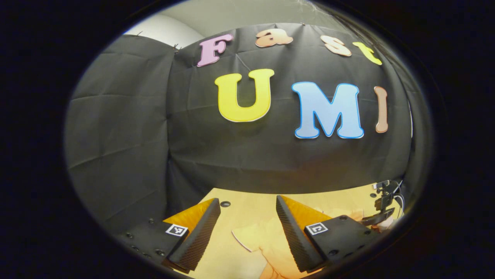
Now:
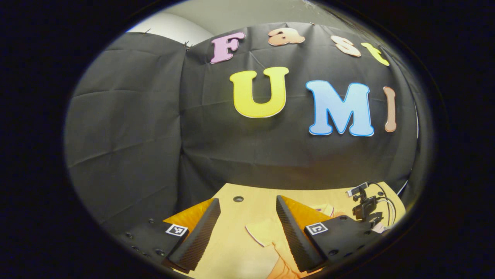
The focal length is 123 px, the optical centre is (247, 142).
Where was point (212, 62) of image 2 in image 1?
[199, 65]
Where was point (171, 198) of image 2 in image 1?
[161, 202]
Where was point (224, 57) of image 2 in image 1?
[210, 60]
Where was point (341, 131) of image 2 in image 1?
[328, 133]
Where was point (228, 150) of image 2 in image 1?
[214, 155]
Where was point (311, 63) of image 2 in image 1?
[298, 64]
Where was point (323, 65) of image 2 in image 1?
[311, 66]
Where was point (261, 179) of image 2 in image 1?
[247, 183]
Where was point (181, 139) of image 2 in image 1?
[168, 144]
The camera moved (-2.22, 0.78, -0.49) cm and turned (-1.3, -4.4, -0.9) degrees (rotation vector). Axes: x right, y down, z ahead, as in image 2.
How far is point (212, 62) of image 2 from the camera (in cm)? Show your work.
Same point in image 1: (199, 65)
Lens distortion: too large to triangulate
Depth by eye ≈ 47.9 cm
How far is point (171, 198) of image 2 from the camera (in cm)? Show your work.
Same point in image 1: (161, 202)
Lens distortion: too large to triangulate
Depth by eye ≈ 53.8 cm
